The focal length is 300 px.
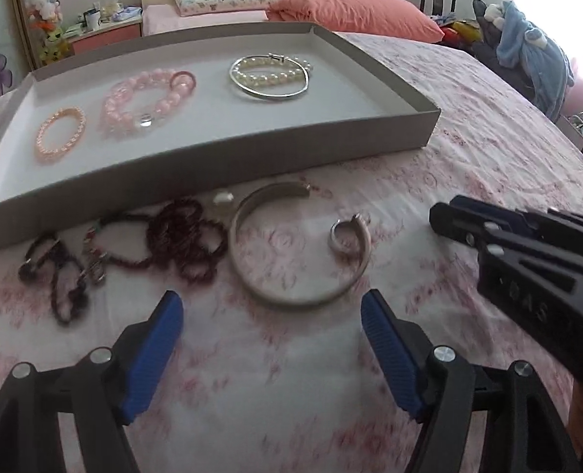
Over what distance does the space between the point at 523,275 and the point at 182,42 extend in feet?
1.08

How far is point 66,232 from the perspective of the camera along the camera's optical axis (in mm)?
131

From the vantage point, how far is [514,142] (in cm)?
25.4

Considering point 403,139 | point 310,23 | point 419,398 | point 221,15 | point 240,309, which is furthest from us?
point 221,15

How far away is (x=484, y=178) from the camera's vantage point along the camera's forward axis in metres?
0.20

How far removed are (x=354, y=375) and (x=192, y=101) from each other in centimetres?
21.6

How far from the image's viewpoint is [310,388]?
10.9 cm

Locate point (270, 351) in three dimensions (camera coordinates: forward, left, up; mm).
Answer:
(116, 8, -47)

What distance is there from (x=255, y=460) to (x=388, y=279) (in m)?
0.10

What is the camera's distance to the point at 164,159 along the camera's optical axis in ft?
0.42

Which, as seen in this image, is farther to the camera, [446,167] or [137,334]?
[446,167]

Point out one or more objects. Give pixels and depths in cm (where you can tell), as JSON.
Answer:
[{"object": "dark beaded necklace", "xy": [182, 244]}, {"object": "grey tray", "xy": [201, 155], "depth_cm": 13.6}, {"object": "silver ring", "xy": [345, 233]}, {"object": "small pearl", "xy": [223, 197], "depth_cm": 14.8}, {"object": "silver cuff bangle", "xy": [299, 303]}]

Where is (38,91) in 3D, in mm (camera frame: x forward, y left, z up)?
(196, 258, 146)

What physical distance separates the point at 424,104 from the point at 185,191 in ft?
0.59

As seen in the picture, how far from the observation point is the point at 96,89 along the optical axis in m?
0.21

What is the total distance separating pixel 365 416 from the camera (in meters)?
0.10

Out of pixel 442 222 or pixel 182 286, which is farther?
pixel 442 222

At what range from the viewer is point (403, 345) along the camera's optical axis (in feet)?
0.27
